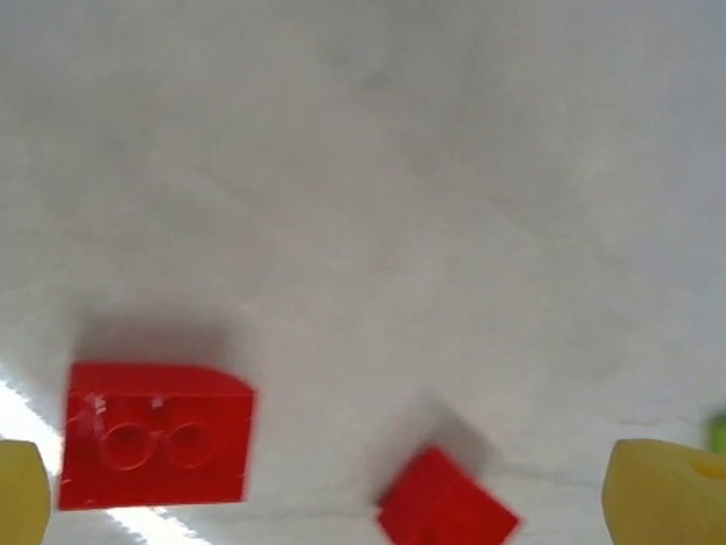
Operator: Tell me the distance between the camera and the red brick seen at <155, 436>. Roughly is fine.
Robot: around 16 cm
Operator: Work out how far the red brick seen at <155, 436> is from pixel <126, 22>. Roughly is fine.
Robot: around 11 cm
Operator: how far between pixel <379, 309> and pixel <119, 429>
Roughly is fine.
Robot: around 8 cm
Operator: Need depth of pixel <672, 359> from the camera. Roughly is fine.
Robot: around 26 cm
